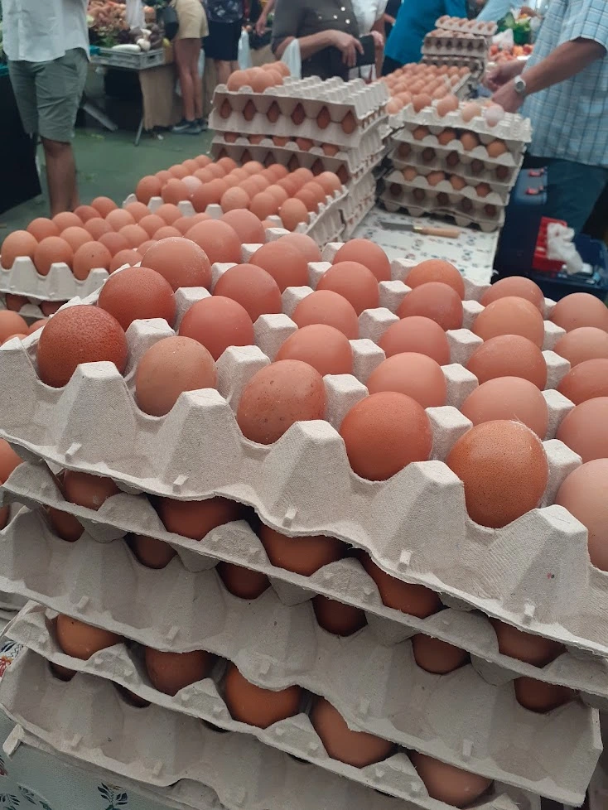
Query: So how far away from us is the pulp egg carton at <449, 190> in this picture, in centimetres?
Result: Approximately 201.4 cm.
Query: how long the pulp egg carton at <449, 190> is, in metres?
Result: I make the pulp egg carton at <449, 190> about 0.280 m.
